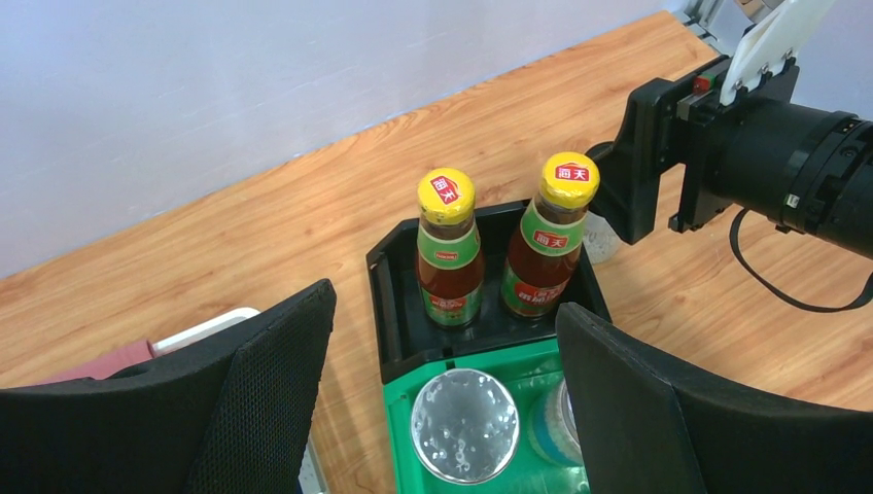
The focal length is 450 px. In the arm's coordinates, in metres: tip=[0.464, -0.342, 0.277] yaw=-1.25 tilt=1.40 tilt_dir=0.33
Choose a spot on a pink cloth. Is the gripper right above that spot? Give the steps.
Pink cloth: at (110, 360)
Spot straight below the gripper: (451, 383)
Error right in the picture ≈ -0.242 m
Error up in the picture ≈ 0.026 m
Picture right, in the arm's axes = (cos(yaw), sin(yaw)) = (cos(-1.25), sin(-1.25)) = (0.315, -0.949)
Picture up, in the arm's axes = (-sin(yaw), cos(yaw)) = (0.949, 0.315)
Move = error right × picture right + error up × picture up = -0.242 × (0.315, -0.949) + 0.026 × (0.949, 0.315) = (-0.052, 0.238) m
New position = tip + move = (0.464, -0.342) + (-0.052, 0.238) = (0.412, -0.104) m
Length of the move = √((-0.052)² + 0.238²) = 0.244 m
Lined up (within 0.02 m)? 0.244 ≥ 0.02, so no
